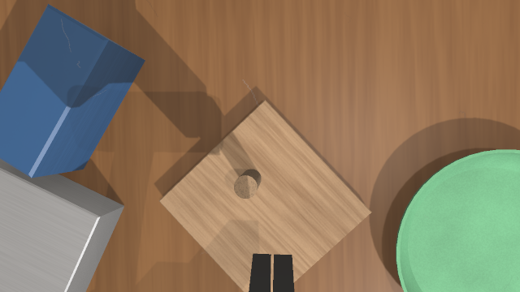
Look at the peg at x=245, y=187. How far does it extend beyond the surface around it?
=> 32mm.
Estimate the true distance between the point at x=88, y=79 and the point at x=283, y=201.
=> 111mm.
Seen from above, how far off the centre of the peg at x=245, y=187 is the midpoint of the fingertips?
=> 33mm.
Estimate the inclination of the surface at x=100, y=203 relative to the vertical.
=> 0°.
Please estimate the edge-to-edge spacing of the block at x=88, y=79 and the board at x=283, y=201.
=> 48mm.
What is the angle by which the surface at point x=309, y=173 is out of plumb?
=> 90°.
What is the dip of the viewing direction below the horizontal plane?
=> 86°.
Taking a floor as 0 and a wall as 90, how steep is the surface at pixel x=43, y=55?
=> 0°.
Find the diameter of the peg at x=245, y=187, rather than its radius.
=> 10mm.
